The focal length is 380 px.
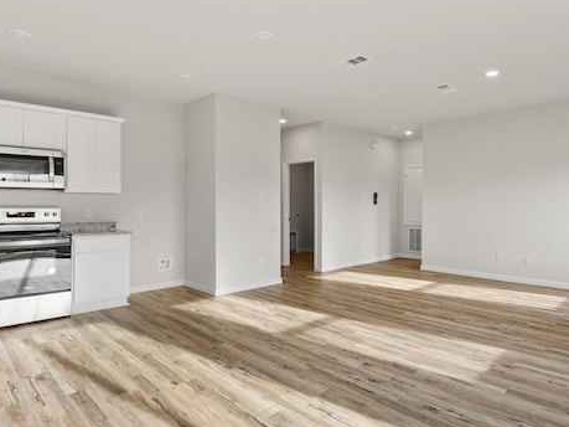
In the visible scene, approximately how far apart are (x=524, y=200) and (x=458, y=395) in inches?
174

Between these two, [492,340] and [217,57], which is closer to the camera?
[492,340]

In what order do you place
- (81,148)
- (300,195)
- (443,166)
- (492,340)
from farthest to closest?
(300,195)
(443,166)
(81,148)
(492,340)

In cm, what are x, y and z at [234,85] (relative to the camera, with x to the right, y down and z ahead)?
(-60, -162, 493)

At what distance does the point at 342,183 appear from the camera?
7439 mm

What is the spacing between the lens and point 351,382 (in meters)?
2.68

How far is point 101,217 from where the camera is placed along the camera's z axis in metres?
5.25

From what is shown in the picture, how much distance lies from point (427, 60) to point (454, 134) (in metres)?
3.18

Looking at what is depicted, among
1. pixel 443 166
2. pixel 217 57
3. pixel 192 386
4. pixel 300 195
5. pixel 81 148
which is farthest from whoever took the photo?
pixel 300 195

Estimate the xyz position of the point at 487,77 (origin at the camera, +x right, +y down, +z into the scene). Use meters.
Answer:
(2.41, -1.61, 4.28)

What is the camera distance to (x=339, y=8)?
2.86 m

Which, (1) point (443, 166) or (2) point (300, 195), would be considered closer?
(1) point (443, 166)

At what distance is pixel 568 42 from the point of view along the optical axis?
3182 millimetres

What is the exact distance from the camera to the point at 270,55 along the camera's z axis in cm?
389

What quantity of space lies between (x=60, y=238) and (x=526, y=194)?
634cm

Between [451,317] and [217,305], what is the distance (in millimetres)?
2756

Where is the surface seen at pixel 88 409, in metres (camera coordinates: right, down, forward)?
(-1.17, 1.18, 2.50)

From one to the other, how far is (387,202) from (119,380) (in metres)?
6.69

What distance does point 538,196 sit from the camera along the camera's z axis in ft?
18.1

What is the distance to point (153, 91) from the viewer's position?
5326 millimetres

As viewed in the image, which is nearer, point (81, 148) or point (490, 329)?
point (490, 329)

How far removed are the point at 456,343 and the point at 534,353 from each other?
0.63 m

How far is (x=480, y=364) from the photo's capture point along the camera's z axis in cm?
287
